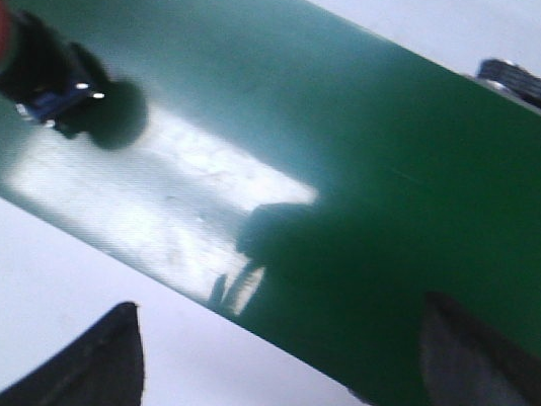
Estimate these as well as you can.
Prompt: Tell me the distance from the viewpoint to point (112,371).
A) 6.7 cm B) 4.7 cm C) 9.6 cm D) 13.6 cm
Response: C

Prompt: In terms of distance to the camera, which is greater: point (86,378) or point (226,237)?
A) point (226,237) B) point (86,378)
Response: A

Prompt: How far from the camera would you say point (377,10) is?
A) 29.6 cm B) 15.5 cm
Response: A

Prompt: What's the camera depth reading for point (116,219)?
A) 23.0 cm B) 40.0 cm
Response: A

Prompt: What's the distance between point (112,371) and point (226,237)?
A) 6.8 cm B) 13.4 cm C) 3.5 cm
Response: B

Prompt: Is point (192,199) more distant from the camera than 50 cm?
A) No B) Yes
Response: A

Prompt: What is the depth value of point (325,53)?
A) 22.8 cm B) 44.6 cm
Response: A

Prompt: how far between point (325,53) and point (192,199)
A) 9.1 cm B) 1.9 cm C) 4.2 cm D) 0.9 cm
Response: A

